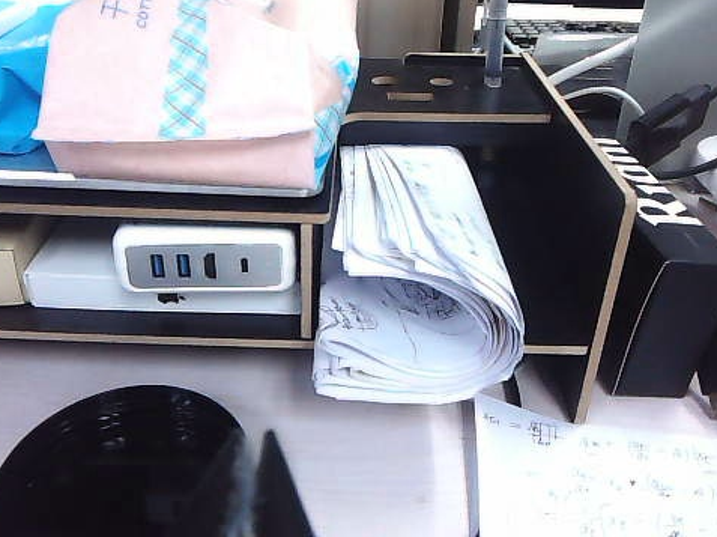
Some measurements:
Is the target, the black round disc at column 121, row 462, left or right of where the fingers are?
left
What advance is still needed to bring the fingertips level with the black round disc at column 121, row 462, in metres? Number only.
0.126
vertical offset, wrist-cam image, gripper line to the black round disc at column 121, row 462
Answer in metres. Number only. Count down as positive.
0.182
